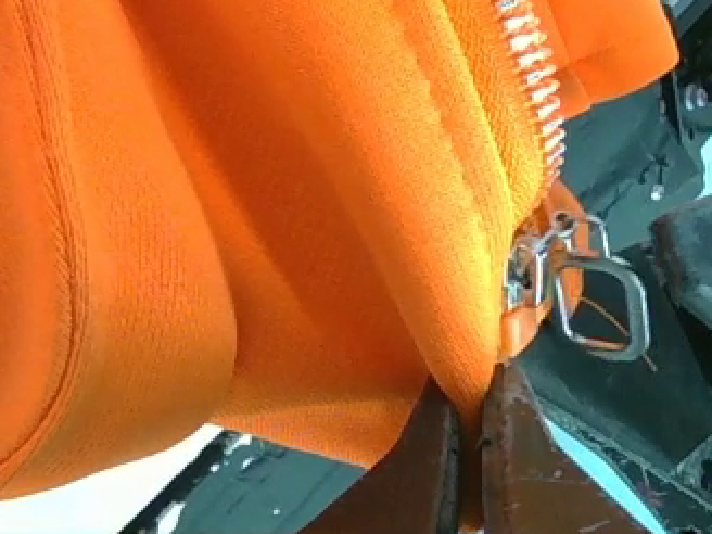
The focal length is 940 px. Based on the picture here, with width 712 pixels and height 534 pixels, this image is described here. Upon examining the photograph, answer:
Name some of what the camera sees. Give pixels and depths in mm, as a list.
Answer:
- zipper slider [541,270]: 141 mm

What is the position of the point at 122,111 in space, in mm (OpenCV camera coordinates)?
(-29, -20, 126)

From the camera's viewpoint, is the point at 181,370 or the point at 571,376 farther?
the point at 571,376

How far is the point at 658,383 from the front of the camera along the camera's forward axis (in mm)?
172

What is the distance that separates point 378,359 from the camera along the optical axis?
13.7cm

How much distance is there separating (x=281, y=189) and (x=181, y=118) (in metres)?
0.017

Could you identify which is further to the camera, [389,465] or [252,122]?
[252,122]

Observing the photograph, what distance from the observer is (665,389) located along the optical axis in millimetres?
173

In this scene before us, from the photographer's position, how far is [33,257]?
0.403 ft

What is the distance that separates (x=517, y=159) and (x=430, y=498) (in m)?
0.048

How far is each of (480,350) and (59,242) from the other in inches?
2.16

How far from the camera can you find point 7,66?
12.2 centimetres

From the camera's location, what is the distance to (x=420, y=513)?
3.49 inches

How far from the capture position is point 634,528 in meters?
0.082

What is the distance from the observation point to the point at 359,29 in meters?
0.110

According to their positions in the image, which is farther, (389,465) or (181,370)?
(181,370)

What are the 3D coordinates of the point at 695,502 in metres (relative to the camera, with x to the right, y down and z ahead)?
(0.066, 0.046, 0.176)

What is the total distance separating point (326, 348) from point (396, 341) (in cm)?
1.0
